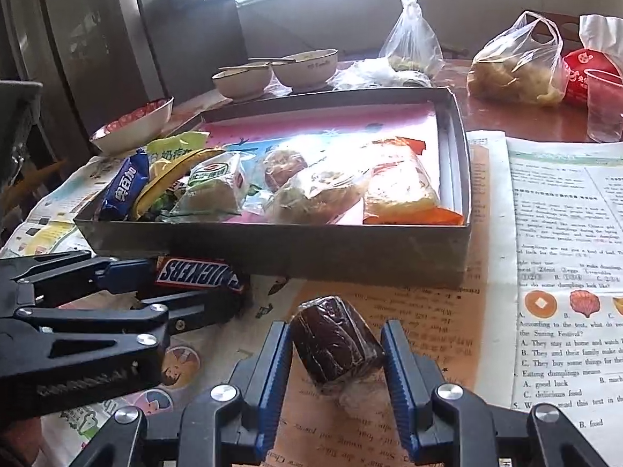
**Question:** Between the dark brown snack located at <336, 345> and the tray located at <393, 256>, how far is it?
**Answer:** ~2.5 in

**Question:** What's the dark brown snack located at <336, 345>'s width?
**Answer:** 1.0 in wide.

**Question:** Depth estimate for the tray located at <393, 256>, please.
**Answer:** 6.1 in, roughly.

